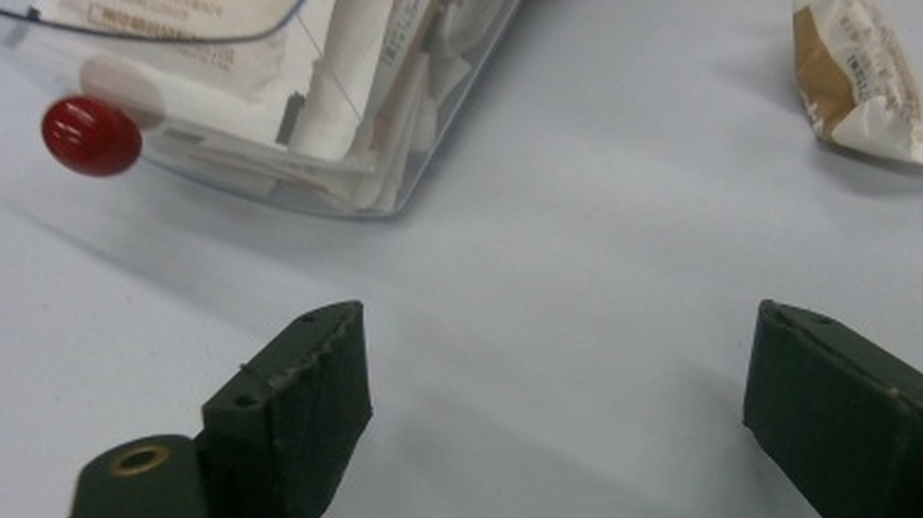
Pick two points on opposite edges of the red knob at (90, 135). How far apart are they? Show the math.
Actual size: about 1.6 cm
Opposite edges: (63, 163), (117, 110)
Size in pixels = sqrt((117 - 63)^2 + (163 - 110)^2) = 76 px
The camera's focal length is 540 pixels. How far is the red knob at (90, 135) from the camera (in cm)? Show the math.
Distance = focal length * actual size / size in pixels = 540 * 1.6 / 76 = 11.4 cm
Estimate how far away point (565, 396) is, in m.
0.12
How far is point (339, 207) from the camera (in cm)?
13.4
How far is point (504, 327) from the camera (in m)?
0.12
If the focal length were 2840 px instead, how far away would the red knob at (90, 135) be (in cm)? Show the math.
Distance = focal length * actual size / size in pixels = 2840 * 1.6 / 76 = 59.8 cm
